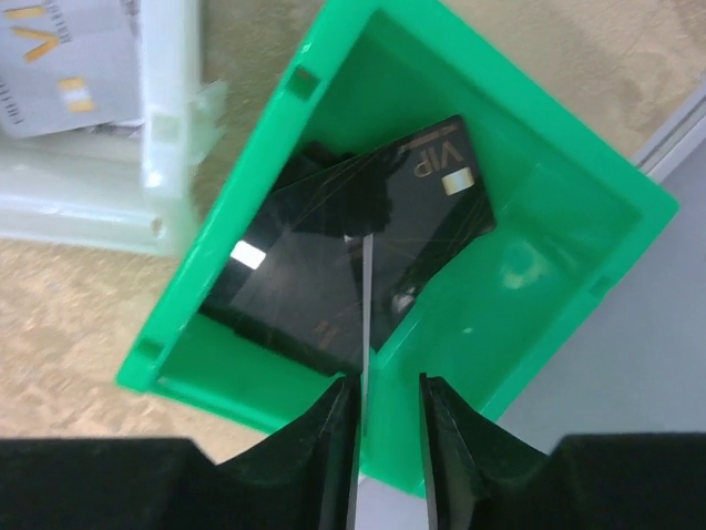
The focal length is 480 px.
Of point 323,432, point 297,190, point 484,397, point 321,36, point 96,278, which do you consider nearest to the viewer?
point 323,432

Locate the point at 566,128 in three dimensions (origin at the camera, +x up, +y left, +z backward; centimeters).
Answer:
(3.8, -6.0, -12.9)

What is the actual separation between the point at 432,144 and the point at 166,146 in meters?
0.108

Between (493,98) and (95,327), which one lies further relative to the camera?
(95,327)

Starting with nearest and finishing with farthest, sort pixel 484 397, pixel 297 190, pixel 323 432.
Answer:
1. pixel 323 432
2. pixel 484 397
3. pixel 297 190

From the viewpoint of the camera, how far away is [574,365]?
0.792 ft

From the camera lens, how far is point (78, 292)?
0.224m

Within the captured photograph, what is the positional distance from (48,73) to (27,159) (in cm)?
3.1

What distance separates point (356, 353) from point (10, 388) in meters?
0.166

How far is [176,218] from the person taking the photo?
0.491 ft

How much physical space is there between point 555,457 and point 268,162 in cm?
11.0

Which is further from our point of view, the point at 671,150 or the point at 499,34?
the point at 671,150

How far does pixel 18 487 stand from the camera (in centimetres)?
3.4

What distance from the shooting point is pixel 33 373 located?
24.1cm

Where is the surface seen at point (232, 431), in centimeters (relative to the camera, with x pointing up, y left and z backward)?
(-9.0, 6.4, -26.4)

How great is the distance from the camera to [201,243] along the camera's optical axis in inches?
5.39

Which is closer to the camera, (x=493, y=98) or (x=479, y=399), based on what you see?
(x=493, y=98)

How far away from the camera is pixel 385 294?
0.224 meters

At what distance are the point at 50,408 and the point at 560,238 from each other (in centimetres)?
25.3

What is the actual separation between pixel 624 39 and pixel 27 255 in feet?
0.884

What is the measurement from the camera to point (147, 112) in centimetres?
12.1

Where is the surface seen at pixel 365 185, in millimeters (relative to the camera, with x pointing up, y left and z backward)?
(33, -5, -200)

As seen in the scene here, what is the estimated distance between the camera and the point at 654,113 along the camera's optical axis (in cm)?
20.8
